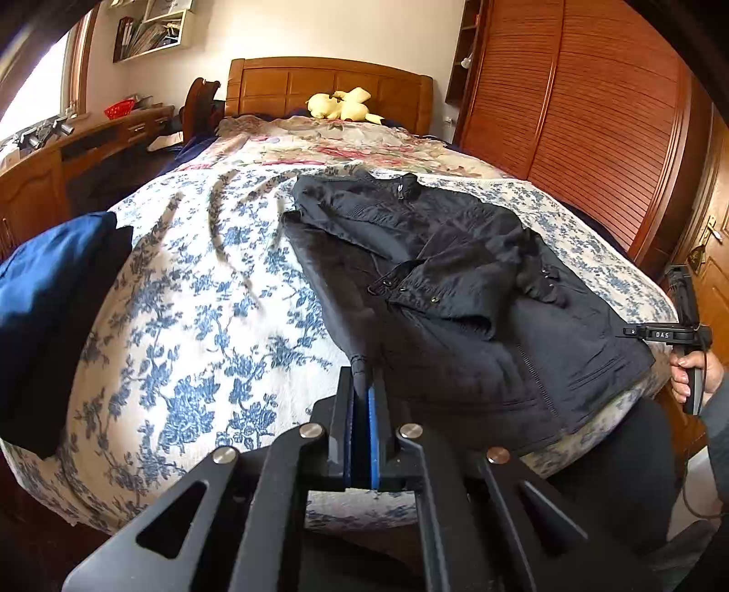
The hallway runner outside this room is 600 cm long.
What's the depth of the spot at 342,105 in this frame? Answer in centimetres. A rough figure will do. Leave out the unit.
Answer:
142
Which one is less deep in the scene, the wooden headboard at 328,87 or the black jacket at 456,292?
Answer:
black jacket
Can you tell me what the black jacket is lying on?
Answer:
The black jacket is lying on the bed.
Tell me if the spot at pixel 361,505 is farther away than the spot at pixel 320,332. Yes or no?
Answer:
no
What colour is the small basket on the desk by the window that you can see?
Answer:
Red
Where along the depth axis is the blue floral bedspread at 182,319, counting from the camera? Answer in centimetres. A rough figure will do. Leave out the unit.
Answer:
25
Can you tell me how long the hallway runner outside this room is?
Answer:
The hallway runner is 600 cm long.
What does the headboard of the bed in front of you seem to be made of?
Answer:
Wood
